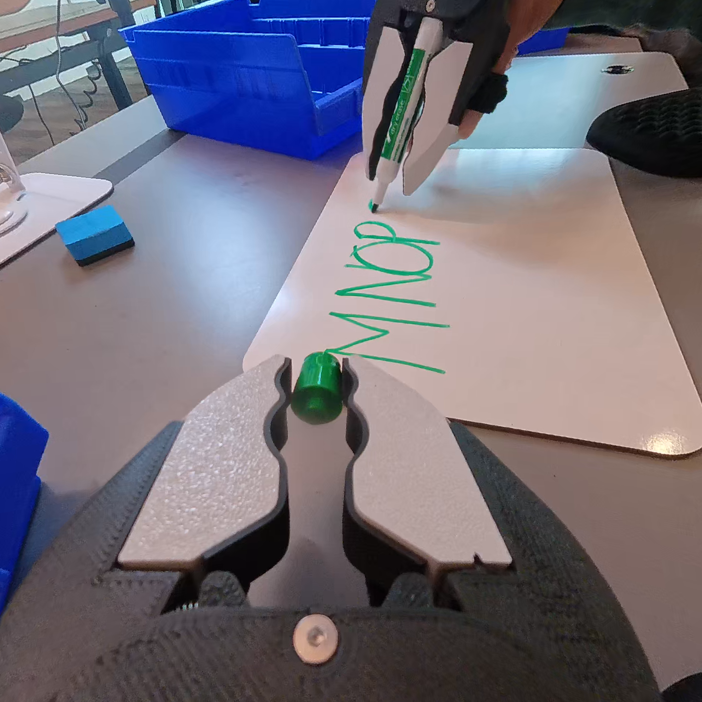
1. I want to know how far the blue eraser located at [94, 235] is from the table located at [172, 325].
130 mm
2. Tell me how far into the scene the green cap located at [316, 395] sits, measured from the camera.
124 mm
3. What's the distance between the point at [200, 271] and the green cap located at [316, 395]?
212 mm
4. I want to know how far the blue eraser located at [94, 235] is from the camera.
297 mm
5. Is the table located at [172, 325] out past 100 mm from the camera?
yes
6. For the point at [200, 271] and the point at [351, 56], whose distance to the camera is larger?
the point at [351, 56]
